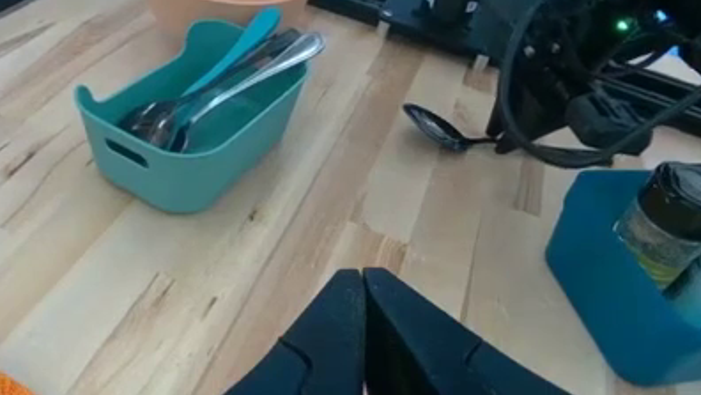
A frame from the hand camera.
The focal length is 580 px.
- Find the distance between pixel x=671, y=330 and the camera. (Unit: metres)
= 0.315
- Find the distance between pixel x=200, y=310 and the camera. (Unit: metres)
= 0.318
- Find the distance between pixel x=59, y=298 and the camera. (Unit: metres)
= 0.302
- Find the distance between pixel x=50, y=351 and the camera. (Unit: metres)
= 0.280
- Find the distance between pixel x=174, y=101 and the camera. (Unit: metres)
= 0.395
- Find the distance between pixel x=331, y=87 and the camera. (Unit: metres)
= 0.516
